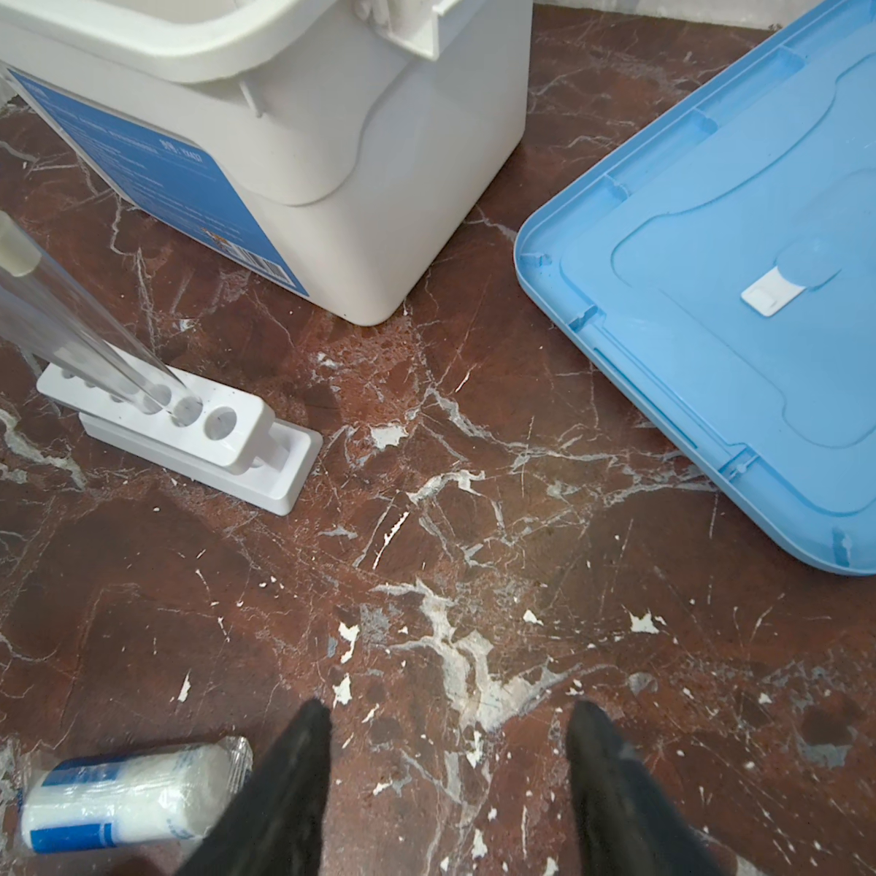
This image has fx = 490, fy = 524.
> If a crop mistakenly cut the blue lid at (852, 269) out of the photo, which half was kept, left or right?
left
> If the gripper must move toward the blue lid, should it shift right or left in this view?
right
